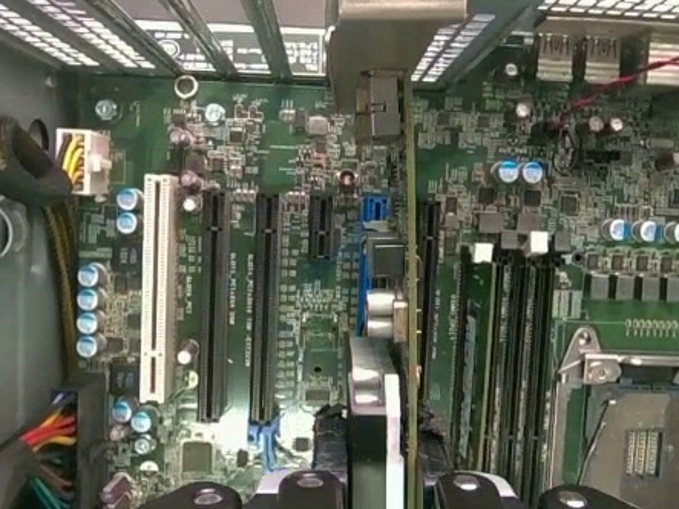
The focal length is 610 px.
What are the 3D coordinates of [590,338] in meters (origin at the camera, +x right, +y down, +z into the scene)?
(0.102, 0.034, 0.243)

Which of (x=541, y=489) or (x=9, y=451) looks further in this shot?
(x=541, y=489)

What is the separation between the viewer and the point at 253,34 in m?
0.173

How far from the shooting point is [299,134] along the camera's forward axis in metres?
0.236

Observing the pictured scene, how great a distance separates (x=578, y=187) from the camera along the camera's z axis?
239 mm

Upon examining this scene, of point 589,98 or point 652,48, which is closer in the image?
point 652,48

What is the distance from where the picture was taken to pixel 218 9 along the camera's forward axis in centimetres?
15.4

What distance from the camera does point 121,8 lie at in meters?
0.156

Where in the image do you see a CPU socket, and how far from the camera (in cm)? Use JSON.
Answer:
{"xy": [642, 448], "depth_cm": 24.7}

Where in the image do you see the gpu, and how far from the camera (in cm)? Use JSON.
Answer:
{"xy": [379, 387], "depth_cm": 13.7}

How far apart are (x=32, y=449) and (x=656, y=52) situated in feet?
0.818

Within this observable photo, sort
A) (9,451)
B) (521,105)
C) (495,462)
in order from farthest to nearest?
(495,462), (521,105), (9,451)

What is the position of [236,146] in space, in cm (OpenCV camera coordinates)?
(-4.0, -4.2, 23.5)

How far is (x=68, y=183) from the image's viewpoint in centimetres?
19.6

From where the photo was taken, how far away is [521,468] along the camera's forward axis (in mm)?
246

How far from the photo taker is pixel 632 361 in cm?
23.7

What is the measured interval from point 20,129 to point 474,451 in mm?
203

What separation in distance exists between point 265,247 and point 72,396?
0.286 feet

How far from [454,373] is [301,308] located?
6.7 centimetres
